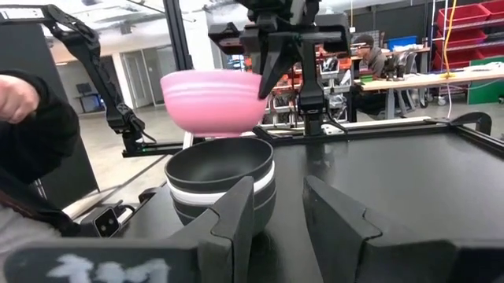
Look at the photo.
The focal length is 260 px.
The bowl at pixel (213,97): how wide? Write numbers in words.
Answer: Eighty-three millimetres
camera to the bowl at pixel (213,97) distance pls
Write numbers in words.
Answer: Two hundred ninety-one millimetres
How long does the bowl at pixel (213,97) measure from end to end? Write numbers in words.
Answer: One hundred twenty-five millimetres
